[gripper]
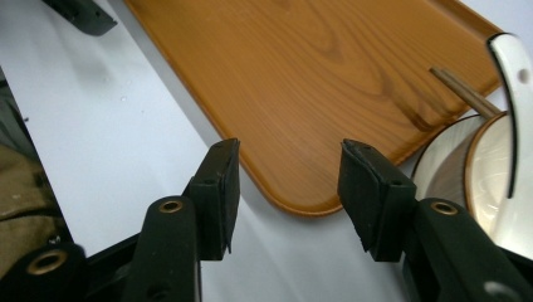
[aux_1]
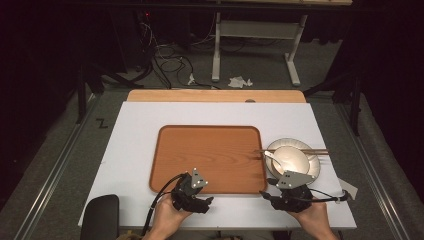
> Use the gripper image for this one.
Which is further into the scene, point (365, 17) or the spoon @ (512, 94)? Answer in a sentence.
Point (365, 17), it's more distant.
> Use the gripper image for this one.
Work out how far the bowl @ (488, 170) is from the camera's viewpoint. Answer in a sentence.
I'd say 11.8 cm.
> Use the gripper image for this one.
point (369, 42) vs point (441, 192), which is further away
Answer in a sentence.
Point (369, 42), it's more distant.
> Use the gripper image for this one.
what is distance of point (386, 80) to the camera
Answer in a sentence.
Its depth is about 21.5 cm.
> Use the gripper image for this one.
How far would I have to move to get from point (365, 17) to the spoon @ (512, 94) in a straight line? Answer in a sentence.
It's about 16.8 cm.
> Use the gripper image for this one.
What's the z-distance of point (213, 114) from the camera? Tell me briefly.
Somewhere near 18.7 cm.
